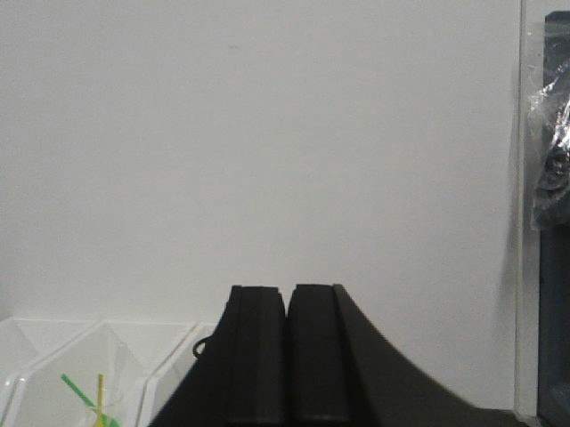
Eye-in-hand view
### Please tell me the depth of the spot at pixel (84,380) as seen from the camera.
Its depth is about 629 millimeters.

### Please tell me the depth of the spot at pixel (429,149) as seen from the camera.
Its depth is about 627 millimeters.

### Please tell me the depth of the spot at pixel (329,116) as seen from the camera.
Its depth is about 640 millimeters.

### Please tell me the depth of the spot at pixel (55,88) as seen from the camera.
Its depth is about 688 millimeters.

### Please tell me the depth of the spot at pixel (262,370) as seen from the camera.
Its depth is about 80 millimeters.

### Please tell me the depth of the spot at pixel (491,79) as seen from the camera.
Its depth is about 610 millimeters.

